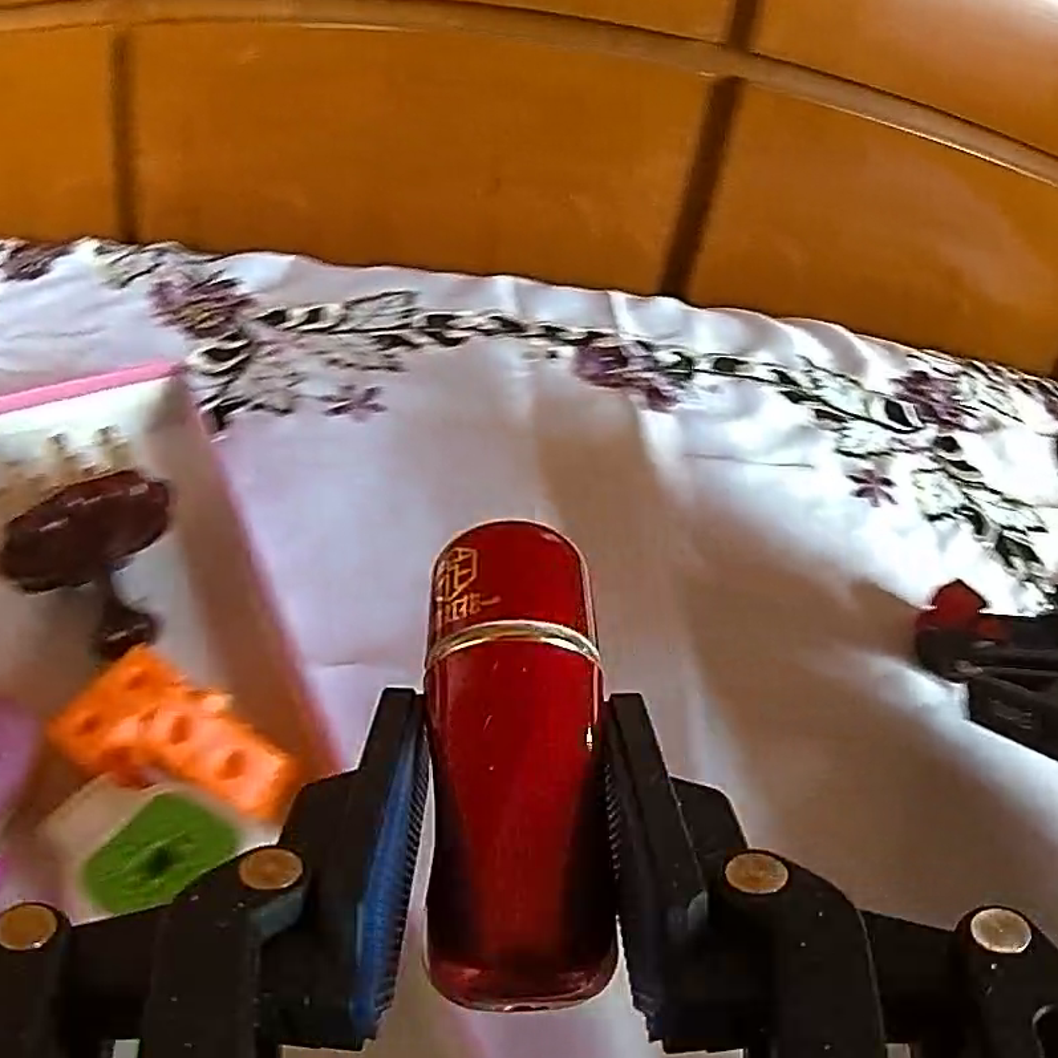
1. Distance of the red cylinder from the lens? Use centimeters.
Somewhere near 8.9cm.
2. Tell me the width of the red cylinder in the real world. Use centimeters.
That'd be about 2.2cm.
